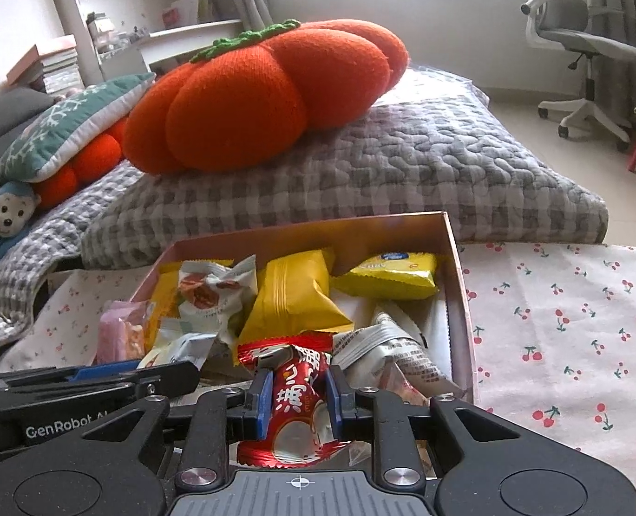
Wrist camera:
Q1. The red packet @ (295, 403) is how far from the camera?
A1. 11.8 centimeters

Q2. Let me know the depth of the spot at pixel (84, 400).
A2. 9.6 centimeters

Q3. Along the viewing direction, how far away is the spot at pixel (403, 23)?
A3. 161.5 centimeters

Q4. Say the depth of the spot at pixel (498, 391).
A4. 17.8 centimeters

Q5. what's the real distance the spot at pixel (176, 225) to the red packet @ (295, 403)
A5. 30.1 centimeters

